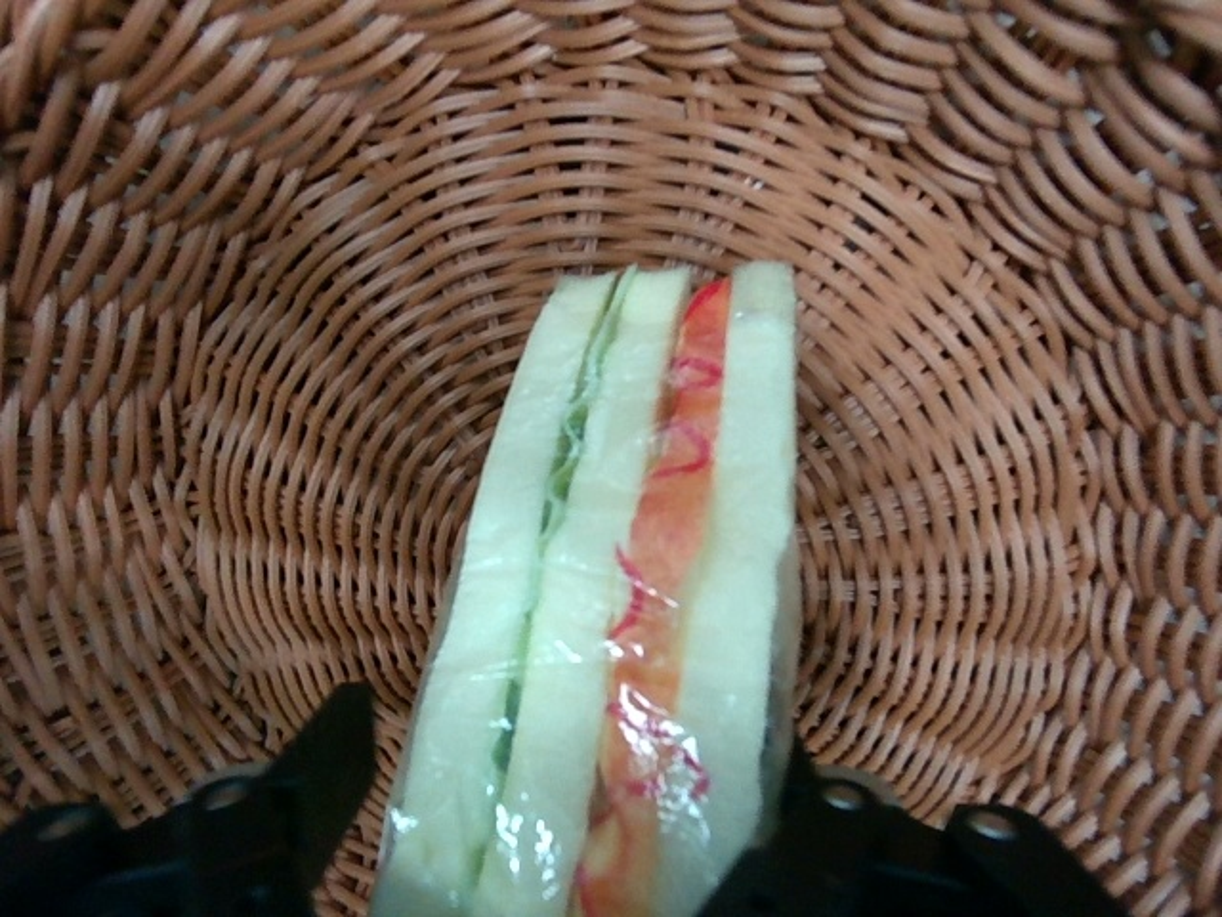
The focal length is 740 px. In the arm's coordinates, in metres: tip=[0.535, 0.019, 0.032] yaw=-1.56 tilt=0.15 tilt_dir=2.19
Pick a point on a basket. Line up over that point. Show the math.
Basket: pixel (294, 220)
Spot straight below the gripper: (577, 657)
Offset right in the picture ≈ -0.061 m
Offset up in the picture ≈ 0.105 m
Picture right, in the arm's axes = (cos(yaw), sin(yaw)) = (cos(-1.56), sin(-1.56)) = (0.011, -1.000)
Picture up, in the arm's axes = (-sin(yaw), cos(yaw)) = (1.000, 0.011)
Move = offset right × picture right + offset up × picture up = -0.061 × (0.011, -1.000) + 0.105 × (1.000, 0.011) = (0.104, 0.062) m
Goal = tip + move = (0.535, 0.019) + (0.104, 0.062) = (0.639, 0.081) m
Distance to move = √(0.104² + 0.062²) = 0.121 m
Lined up to begin with (within 0.02 m)? 0.121 ≥ 0.02, so no
